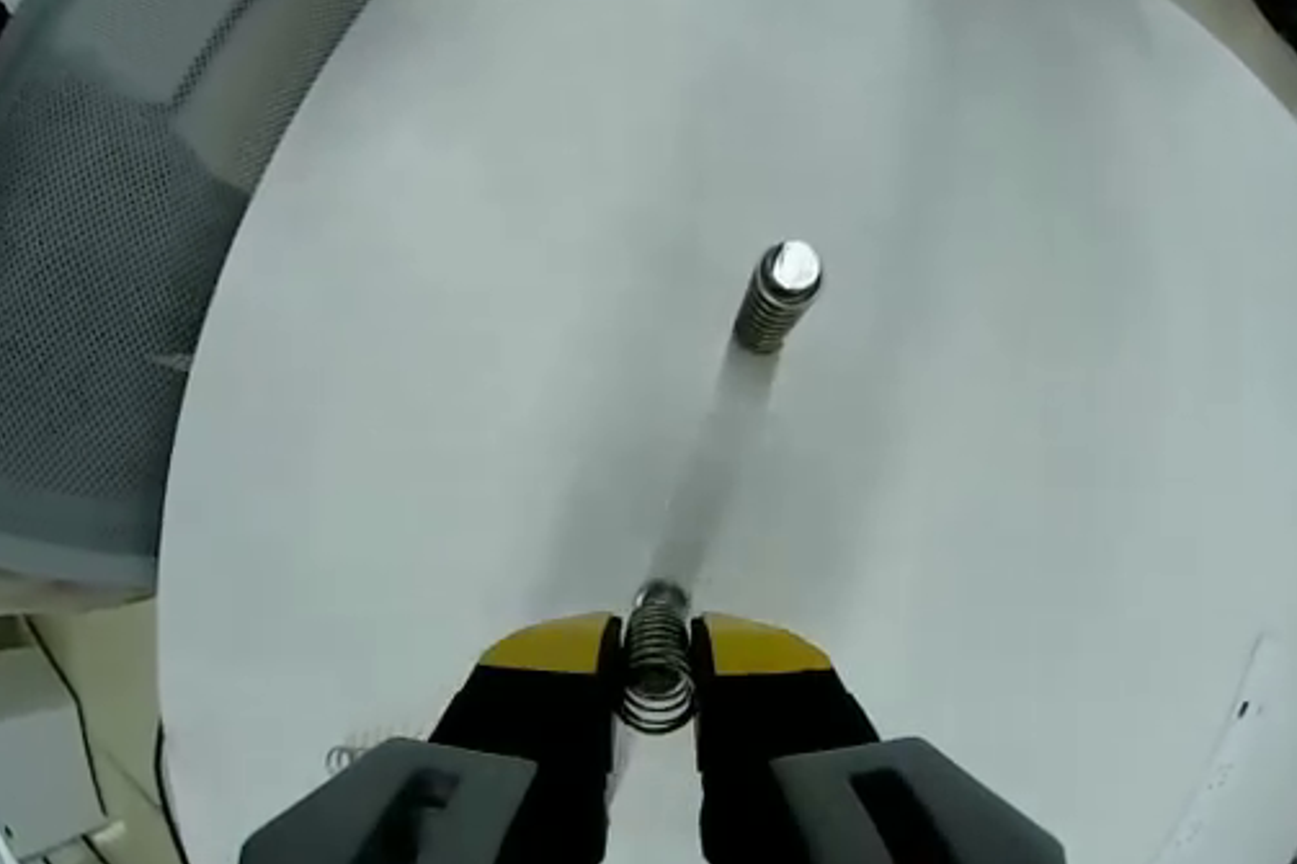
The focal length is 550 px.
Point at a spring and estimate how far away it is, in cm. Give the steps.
Location: (787, 279)
Endpoints: (748, 282), (806, 311)
Apparent span = sqrt((806 - 748)^2 + (311 - 282)^2) = 65 px
Physical span: about 1.4 cm
Distance = focal length * physical span / apparent span = 550 * 1.4 / 65 = 11.8 cm
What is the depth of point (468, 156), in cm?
18.7
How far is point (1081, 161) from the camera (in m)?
0.170
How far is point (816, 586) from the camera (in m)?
0.155
